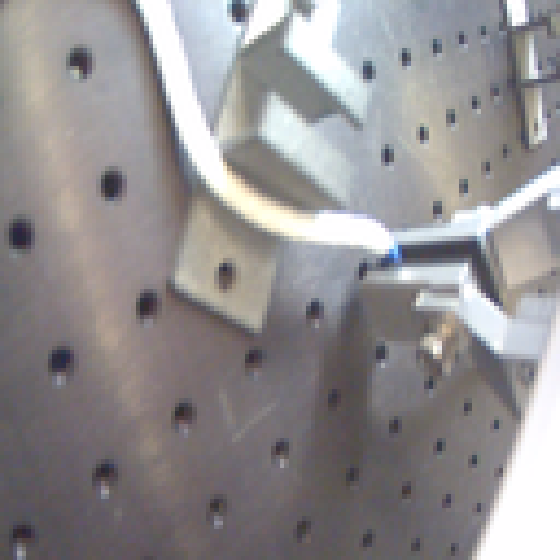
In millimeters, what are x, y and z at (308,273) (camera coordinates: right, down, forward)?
(7, -2, 139)

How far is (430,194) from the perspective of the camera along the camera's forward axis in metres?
0.177

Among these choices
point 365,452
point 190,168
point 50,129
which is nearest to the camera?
point 50,129

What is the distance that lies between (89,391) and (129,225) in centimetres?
3.1

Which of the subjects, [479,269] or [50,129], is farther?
[479,269]

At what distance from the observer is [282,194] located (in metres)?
0.113

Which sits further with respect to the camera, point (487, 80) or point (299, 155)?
point (487, 80)

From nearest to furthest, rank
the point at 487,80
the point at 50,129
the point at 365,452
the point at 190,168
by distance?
the point at 50,129
the point at 190,168
the point at 365,452
the point at 487,80

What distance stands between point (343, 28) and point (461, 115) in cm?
7.5

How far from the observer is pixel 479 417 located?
207mm

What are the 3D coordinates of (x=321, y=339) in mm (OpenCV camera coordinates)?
(12, 13, 143)

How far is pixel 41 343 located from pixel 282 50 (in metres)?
0.074

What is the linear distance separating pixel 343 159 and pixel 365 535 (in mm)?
110

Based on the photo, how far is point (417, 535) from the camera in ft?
0.585

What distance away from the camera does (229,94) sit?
4.55 inches

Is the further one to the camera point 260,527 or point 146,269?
point 260,527

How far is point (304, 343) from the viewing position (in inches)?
5.47

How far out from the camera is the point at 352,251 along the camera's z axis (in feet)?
0.494

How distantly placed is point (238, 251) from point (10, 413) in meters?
0.064

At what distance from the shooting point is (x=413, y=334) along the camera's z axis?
12.4 centimetres

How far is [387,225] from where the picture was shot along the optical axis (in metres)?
0.161

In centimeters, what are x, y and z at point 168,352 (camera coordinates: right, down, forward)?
(-2.9, 1.3, 11.2)
